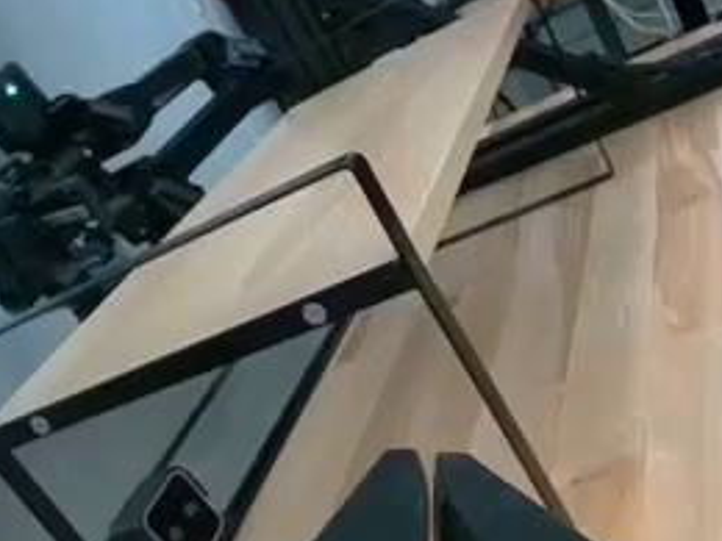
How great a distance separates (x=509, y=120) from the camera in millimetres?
830

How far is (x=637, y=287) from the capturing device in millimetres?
502

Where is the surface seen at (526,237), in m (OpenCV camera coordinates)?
(0.118, -0.023, 0.647)

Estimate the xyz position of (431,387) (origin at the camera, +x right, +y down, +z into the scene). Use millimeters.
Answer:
(42, 69, 530)

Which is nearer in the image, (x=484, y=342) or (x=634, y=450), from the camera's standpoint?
(x=634, y=450)

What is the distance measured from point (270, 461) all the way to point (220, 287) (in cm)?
23.0

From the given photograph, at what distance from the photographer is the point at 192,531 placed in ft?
1.537

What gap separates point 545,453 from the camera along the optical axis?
0.411 m

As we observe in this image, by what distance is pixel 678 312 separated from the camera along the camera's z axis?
1.492 feet

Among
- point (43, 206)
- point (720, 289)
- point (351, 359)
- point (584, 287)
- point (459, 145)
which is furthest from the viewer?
point (43, 206)

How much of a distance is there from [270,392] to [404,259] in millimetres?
402

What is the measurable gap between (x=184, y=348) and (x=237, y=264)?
2.64 inches

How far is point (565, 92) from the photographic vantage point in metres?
0.808

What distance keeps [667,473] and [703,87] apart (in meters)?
0.435

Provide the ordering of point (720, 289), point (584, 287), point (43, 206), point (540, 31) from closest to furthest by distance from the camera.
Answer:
point (720, 289)
point (584, 287)
point (540, 31)
point (43, 206)

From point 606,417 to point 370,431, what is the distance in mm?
157

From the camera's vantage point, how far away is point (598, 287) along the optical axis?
1.728ft

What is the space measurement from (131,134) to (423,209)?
0.617 m

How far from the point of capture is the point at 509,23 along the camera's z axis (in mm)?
535

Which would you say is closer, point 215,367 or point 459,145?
point 215,367

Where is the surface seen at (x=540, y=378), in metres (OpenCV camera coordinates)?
(0.094, 0.057, 0.471)

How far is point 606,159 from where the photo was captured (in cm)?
69.7

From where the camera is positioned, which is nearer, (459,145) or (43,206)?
(459,145)
